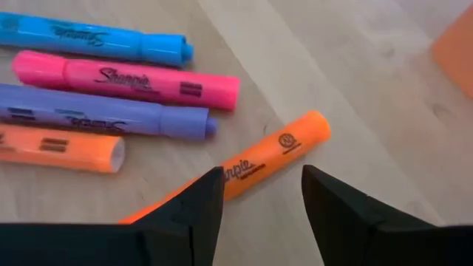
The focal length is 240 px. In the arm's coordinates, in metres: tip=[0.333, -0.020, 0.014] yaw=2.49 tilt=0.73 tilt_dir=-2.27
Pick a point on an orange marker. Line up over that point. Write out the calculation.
Orange marker: pixel (273, 151)
Where the gripper would land: (258, 177)
Offset right in the image ≈ 0.007 m
Offset up in the image ≈ 0.013 m
Image right, in the arm's axes = (cos(yaw), sin(yaw)) = (cos(2.49), sin(2.49)) = (-0.795, 0.606)
Image up, in the arm's axes = (-sin(yaw), cos(yaw)) = (-0.606, -0.795)
Move = offset right · image right + offset up · image up = 0.007 · (-0.795, 0.606) + 0.013 · (-0.606, -0.795) = (-0.013, -0.006) m
Target = tip + move = (0.333, -0.020) + (-0.013, -0.006) = (0.320, -0.026) m
Distance to move = √((-0.013)² + (-0.006)²) = 0.014 m
Lined up before the move (within 0.02 m)? 0.014 < 0.02, so yes
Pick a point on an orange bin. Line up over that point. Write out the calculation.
Orange bin: pixel (454, 44)
Where the gripper would land: (258, 177)
Offset right in the image ≈ 0.135 m
Offset up in the image ≈ 0.092 m
Image right, in the arm's axes = (cos(yaw), sin(yaw)) = (cos(2.49), sin(2.49)) = (-0.795, 0.606)
Image up, in the arm's axes = (-sin(yaw), cos(yaw)) = (-0.606, -0.795)
Move = offset right · image right + offset up · image up = 0.135 · (-0.795, 0.606) + 0.092 · (-0.606, -0.795) = (-0.163, 0.009) m
Target = tip + move = (0.333, -0.020) + (-0.163, 0.009) = (0.170, -0.011) m
Distance to move = √((-0.163)² + 0.009²) = 0.163 m
Lined up before the move (within 0.02 m)? 0.163 ≥ 0.02, so no
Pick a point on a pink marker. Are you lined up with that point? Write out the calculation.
Pink marker: pixel (133, 77)
Where the gripper would land: (258, 177)
Offset right in the image ≈ -0.066 m
Offset up in the image ≈ 0.050 m
Image right, in the arm's axes = (cos(yaw), sin(yaw)) = (cos(2.49), sin(2.49)) = (-0.795, 0.606)
Image up, in the arm's axes = (-sin(yaw), cos(yaw)) = (-0.606, -0.795)
Move = offset right · image right + offset up · image up = -0.066 · (-0.795, 0.606) + 0.050 · (-0.606, -0.795) = (0.022, -0.080) m
Target = tip + move = (0.333, -0.020) + (0.022, -0.080) = (0.355, -0.100) m
Distance to move = √(0.022² + (-0.080)²) = 0.083 m
Lined up (within 0.02 m)? 0.083 ≥ 0.02, so no
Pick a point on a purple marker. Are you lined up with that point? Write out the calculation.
Purple marker: pixel (103, 114)
Where the gripper would land: (258, 177)
Offset right in the image ≈ -0.077 m
Offset up in the image ≈ 0.029 m
Image right, in the arm's axes = (cos(yaw), sin(yaw)) = (cos(2.49), sin(2.49)) = (-0.795, 0.606)
Image up, in the arm's axes = (-sin(yaw), cos(yaw)) = (-0.606, -0.795)
Move = offset right · image right + offset up · image up = -0.077 · (-0.795, 0.606) + 0.029 · (-0.606, -0.795) = (0.044, -0.070) m
Target = tip + move = (0.333, -0.020) + (0.044, -0.070) = (0.377, -0.090) m
Distance to move = √(0.044² + (-0.070)²) = 0.083 m
Lined up (within 0.02 m)? 0.083 ≥ 0.02, so no
